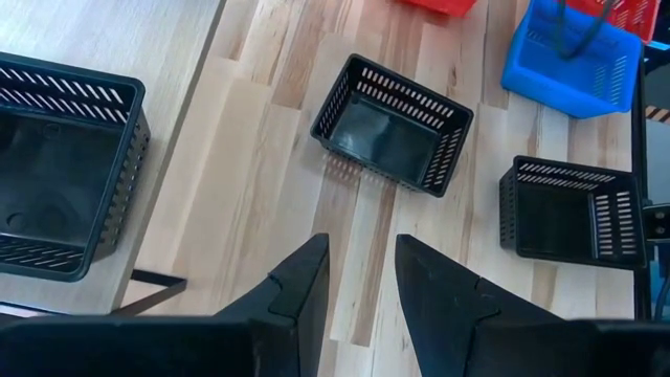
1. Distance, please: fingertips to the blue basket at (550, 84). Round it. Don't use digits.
Forty-two centimetres
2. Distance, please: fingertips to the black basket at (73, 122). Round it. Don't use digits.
Twenty-four centimetres
